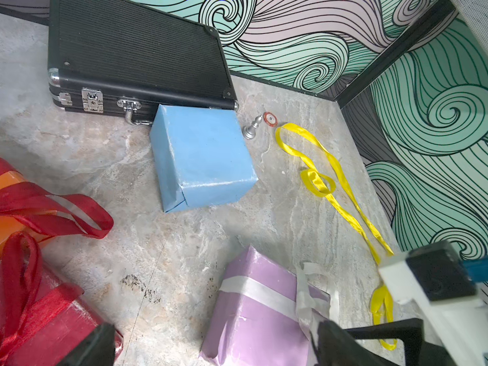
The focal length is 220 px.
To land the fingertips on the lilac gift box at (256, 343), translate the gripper 5 cm to the right, 16 cm down and 9 cm forward.
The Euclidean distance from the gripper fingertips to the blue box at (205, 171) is 23 cm.
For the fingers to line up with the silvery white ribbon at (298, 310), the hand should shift 10 cm to the right.
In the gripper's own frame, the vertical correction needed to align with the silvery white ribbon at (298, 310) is 15 cm down.
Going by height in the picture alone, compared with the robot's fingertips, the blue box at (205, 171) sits higher.
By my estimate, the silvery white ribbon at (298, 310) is 28 cm from the camera.
